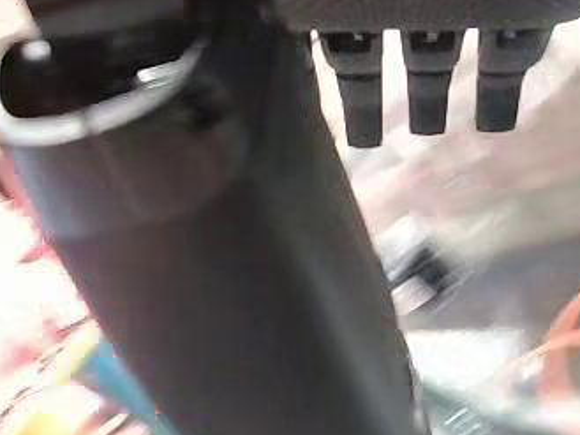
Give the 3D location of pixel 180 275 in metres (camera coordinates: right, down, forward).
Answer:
(-0.013, 0.007, 0.069)

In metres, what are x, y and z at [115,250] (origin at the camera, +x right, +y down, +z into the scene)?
(-0.020, 0.004, 0.067)

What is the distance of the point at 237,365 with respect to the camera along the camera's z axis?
8.0 centimetres

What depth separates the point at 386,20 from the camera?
0.059 metres

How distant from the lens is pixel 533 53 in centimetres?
10.4

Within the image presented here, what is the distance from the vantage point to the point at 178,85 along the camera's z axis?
0.056m

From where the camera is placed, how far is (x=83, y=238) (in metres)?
0.067

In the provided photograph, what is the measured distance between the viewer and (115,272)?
69 millimetres

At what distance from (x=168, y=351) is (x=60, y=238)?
0.021m

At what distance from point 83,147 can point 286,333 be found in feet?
0.123

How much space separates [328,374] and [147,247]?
0.121 ft

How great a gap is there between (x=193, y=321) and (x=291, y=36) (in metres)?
0.039

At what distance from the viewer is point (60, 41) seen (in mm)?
61

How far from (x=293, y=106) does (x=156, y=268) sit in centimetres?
2.6

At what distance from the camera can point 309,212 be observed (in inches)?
2.85

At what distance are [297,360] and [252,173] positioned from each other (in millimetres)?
33

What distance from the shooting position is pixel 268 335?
0.078 metres

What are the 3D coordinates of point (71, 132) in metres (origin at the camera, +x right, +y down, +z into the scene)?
(-0.022, -0.009, 0.058)
